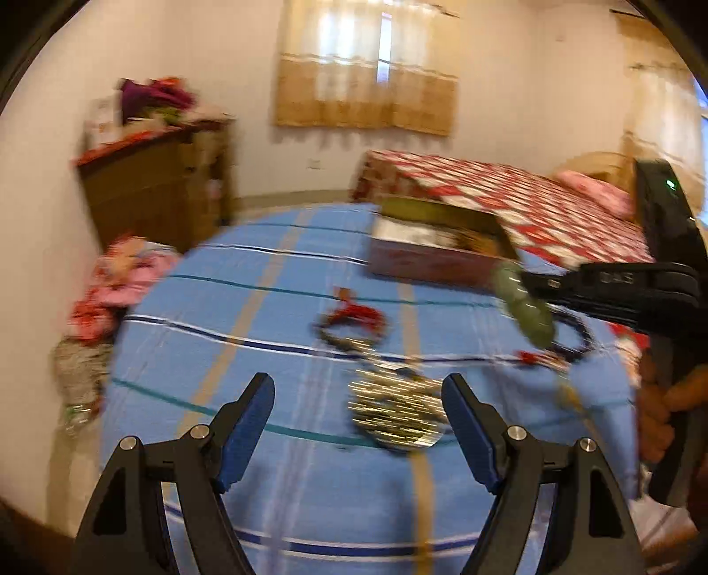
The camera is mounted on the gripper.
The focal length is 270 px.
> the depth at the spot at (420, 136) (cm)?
199.4 cm
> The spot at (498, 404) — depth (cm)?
18.9 cm
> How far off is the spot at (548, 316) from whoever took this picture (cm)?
15.0 cm
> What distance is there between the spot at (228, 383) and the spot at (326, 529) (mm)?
129 mm
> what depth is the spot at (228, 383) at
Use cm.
18.8 cm
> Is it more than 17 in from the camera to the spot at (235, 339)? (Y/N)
N
